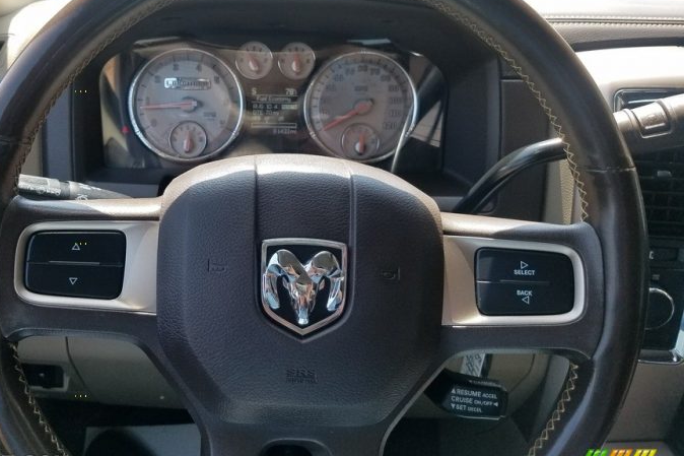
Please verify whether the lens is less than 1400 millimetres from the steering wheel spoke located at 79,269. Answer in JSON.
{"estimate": true}
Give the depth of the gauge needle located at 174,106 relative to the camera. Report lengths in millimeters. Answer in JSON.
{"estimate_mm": 1025}
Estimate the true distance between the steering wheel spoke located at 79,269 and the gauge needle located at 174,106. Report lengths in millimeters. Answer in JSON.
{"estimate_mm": 337}
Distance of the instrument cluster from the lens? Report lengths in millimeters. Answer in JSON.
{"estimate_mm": 1029}
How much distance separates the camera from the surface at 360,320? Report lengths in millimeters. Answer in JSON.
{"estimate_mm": 698}
